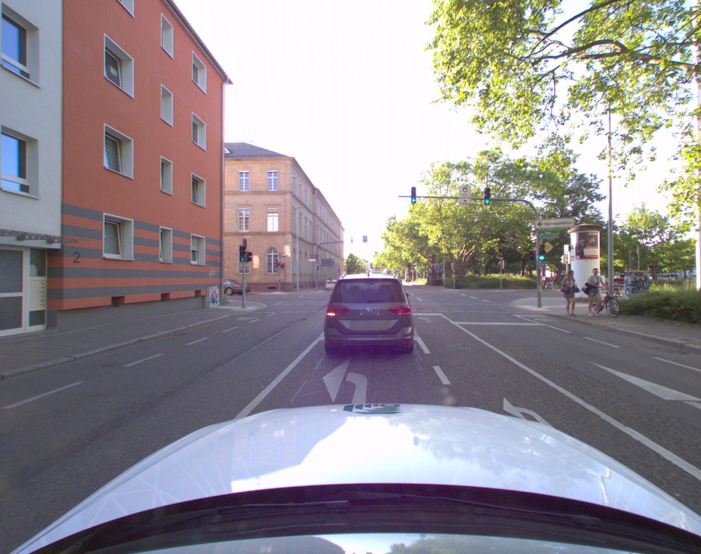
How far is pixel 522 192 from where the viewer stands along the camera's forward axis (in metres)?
35.0

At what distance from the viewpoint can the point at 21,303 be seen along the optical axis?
9069 mm

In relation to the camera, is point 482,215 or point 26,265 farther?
point 482,215

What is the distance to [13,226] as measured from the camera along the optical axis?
845 centimetres

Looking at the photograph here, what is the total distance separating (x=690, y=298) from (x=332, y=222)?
59.9 m

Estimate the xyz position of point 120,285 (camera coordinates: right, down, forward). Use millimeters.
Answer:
(-7441, 257, 11682)

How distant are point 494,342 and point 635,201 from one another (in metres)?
47.6

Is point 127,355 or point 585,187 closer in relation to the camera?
point 127,355

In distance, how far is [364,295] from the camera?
6.30 metres

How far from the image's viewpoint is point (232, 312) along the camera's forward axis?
1581cm

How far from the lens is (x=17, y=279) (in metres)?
8.96

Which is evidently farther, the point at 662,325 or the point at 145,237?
the point at 145,237

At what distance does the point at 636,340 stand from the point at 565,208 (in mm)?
34030

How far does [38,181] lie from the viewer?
9.07 metres

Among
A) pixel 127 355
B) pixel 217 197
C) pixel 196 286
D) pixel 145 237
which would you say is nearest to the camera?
pixel 127 355

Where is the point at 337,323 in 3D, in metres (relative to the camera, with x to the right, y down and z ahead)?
(-0.21, 0.82, 6.28)

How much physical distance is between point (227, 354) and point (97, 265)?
21.0 feet

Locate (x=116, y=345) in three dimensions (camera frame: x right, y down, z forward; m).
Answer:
(-5.39, 1.56, 8.37)

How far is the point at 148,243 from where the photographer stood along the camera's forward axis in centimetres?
1304

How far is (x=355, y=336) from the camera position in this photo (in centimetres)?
615

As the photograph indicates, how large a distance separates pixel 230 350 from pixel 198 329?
427cm

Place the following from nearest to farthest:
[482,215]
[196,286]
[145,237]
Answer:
1. [145,237]
2. [196,286]
3. [482,215]

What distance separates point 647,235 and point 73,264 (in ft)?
168
